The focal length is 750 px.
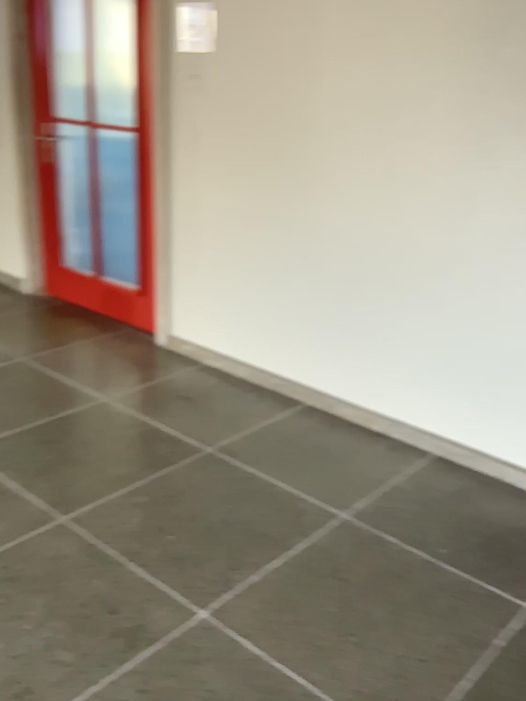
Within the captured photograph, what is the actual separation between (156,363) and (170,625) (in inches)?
75.5

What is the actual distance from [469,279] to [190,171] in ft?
5.15

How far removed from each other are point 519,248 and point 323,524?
1.20m

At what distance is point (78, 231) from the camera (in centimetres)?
456

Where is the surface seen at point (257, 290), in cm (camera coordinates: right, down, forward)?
(-3, -29, 361)

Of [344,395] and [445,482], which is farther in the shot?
[344,395]

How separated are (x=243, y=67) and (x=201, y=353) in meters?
1.43

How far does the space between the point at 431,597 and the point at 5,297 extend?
3.55 m

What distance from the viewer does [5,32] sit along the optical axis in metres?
4.52

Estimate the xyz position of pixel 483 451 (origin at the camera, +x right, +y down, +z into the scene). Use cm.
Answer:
(88, 40, 296)

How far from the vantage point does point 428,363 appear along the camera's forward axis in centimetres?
306

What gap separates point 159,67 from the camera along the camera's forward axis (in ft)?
12.0

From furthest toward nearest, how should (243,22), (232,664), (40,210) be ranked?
(40,210) → (243,22) → (232,664)

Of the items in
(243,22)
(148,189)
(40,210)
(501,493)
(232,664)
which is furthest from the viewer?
(40,210)

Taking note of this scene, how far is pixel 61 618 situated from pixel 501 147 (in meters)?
2.09

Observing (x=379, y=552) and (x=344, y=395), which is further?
(x=344, y=395)

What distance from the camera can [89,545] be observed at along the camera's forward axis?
2.40 metres

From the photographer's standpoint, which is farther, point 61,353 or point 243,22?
point 61,353

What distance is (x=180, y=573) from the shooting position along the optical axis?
2.29 meters

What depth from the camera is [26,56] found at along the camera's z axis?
14.5 ft

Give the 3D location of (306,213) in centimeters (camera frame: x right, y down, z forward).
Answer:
(19, -60, 330)

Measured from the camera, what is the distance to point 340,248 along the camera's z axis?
321 cm

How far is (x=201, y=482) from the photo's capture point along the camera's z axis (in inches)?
110
